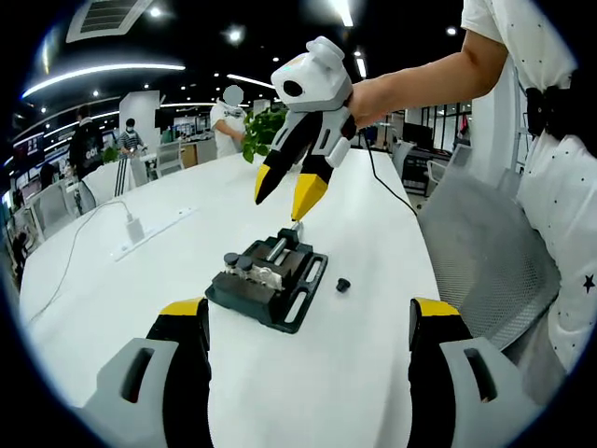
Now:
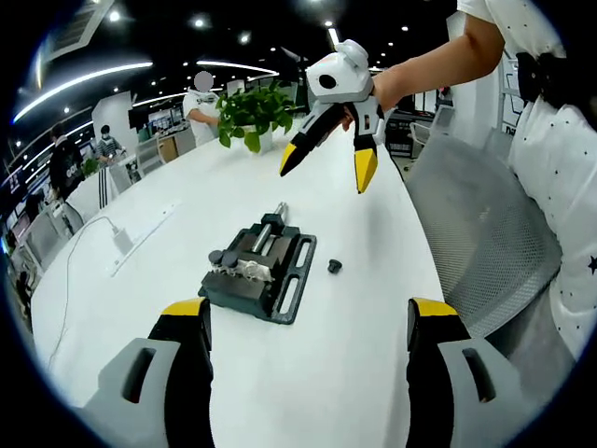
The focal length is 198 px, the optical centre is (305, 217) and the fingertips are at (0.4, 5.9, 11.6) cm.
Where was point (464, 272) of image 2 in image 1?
[466, 305]
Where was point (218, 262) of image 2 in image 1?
[232, 264]
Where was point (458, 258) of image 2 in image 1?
[463, 294]
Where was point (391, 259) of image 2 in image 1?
[396, 282]
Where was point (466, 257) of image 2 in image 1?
[470, 292]
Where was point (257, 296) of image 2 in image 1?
[266, 301]
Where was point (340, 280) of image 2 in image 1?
[348, 298]
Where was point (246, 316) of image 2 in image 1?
[251, 321]
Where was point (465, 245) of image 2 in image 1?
[469, 280]
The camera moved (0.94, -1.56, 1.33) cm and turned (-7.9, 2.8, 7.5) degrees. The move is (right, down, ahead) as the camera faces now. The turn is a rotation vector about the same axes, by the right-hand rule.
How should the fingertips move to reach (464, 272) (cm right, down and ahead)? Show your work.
In image 1: (466, 305)
Lens distortion: too large to triangulate
Depth ~ 20.5 cm
Right of the camera ~ 22.4 cm
Down from the camera ~ 7.7 cm
From the fingertips = (right, down, depth) - fingertips = (22.4, 7.7, 20.5) - (0.4, 5.9, 11.6) = (22.0, 1.8, 8.9) cm
Is that point where the fingertips would close? no
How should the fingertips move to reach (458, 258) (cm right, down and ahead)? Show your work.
In image 1: (463, 294)
Lens distortion: too large to triangulate
Depth ~ 22.9 cm
Right of the camera ~ 23.2 cm
Down from the camera ~ 6.2 cm
From the fingertips = (right, down, depth) - fingertips = (23.2, 6.2, 22.9) - (0.4, 5.9, 11.6) = (22.8, 0.3, 11.3) cm
Is that point where the fingertips would close? no
